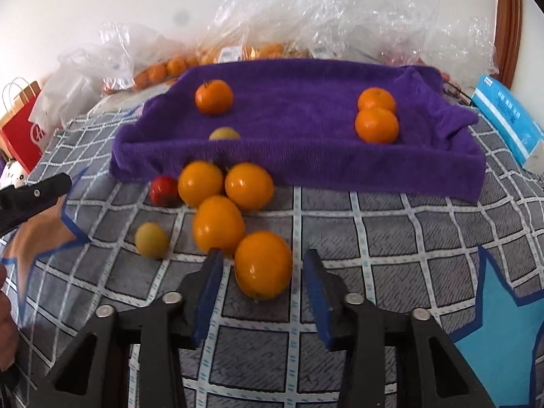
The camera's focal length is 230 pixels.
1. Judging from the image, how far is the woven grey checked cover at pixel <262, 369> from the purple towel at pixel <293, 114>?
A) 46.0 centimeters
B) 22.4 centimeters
B
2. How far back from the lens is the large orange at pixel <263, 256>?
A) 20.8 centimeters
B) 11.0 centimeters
B
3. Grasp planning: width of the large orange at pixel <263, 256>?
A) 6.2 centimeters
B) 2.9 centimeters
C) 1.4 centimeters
B
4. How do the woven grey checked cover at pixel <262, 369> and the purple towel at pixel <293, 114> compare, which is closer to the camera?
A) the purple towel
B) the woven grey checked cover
B
